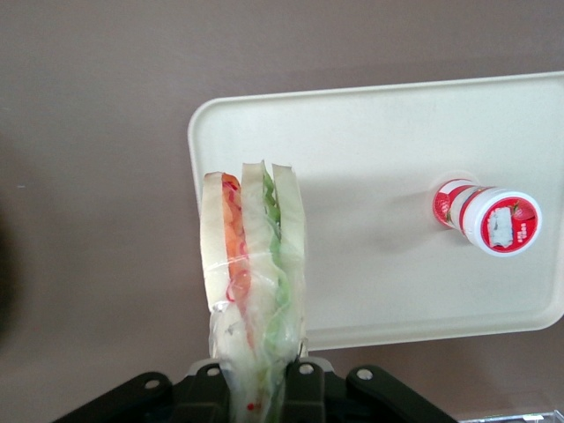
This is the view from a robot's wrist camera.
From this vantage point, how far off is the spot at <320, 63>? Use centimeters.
Roughly 31.0 cm

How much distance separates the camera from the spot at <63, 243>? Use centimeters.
Roughly 34.4 cm

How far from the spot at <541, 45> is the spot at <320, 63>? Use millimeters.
Roughly 203 mm

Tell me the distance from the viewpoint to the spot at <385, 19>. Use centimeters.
Roughly 30.3 cm

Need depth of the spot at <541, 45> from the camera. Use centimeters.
Roughly 31.1 cm

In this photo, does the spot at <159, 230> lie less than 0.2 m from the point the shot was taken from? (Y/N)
N

